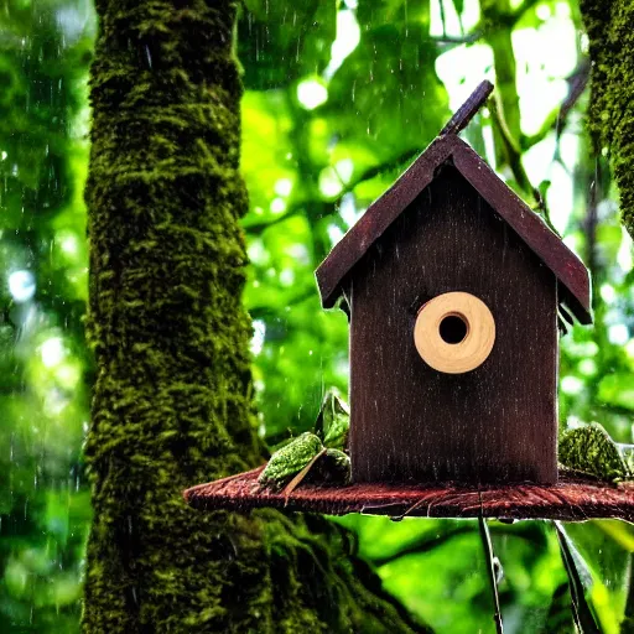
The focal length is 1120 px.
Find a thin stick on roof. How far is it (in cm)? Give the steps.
Position in the image: (468, 109)
Opposite edges: (442, 135), (490, 83)
Apparent size = √((490 - 442)² + (135 - 83)²) = 71 px
Physical size ≈ 4.5 cm
Depth = focal length · physical size / apparent size = 1120 · 4.5 / 71 = 71.0 cm
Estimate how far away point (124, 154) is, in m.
0.92
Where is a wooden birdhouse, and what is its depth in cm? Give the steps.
Position in the image: (453, 325)
Opposite edges: (457, 481), (476, 91)
Apparent size = √((476 - 457)² + (481 - 91)²) = 390 px
Physical size ≈ 24.6 cm
Depth = focal length · physical size / apparent size = 1120 · 24.6 / 390 = 70.6 cm
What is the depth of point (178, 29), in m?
0.94
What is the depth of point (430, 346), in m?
0.69
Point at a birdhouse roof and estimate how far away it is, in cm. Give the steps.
Position in the image: (484, 188)
Opposite edges: (370, 206), (583, 265)
Apparent size = √((583 - 370)² + (265 - 206)²) = 221 px
Physical size ≈ 13.8 cm
Depth = focal length · physical size / apparent size = 1120 · 13.8 / 221 = 69.9 cm
